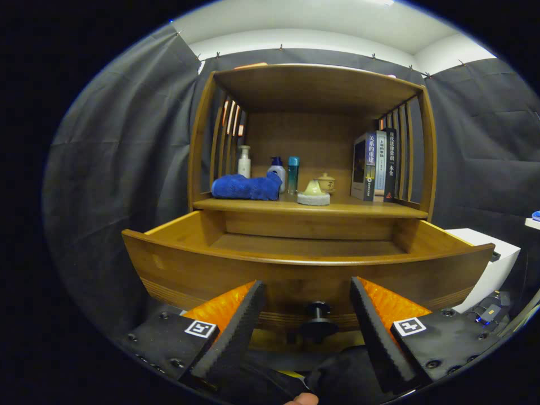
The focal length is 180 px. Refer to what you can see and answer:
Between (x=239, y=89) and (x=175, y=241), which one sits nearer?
(x=175, y=241)

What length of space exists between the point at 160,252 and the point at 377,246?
0.47 m

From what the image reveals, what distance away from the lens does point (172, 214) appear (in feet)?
3.24

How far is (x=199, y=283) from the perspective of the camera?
0.557ft

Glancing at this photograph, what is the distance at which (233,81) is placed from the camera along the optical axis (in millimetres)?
399

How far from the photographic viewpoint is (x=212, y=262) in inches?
6.33

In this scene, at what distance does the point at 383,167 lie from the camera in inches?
18.20

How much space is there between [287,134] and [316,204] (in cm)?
42.9

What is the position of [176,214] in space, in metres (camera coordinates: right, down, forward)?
(-0.590, 0.077, 1.013)

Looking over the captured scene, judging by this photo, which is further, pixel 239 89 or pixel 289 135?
pixel 289 135

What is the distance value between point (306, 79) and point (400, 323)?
0.56 meters

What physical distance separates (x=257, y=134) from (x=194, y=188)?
0.43 m

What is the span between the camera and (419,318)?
0.05 meters

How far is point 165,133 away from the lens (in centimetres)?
86.5

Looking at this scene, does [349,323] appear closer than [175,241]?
Yes

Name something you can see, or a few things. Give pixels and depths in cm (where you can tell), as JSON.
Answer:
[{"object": "blue towel", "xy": [247, 187], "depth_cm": 43.6}, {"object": "black knob", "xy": [318, 320]}, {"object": "wooden cabinet", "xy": [309, 169], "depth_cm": 67.9}, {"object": "small pale dish", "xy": [313, 195], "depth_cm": 39.4}, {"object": "countertop", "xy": [376, 209], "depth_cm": 34.7}]

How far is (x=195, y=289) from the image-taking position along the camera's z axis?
0.17 m

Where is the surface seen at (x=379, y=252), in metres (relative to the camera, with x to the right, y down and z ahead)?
(0.260, 0.141, 0.364)
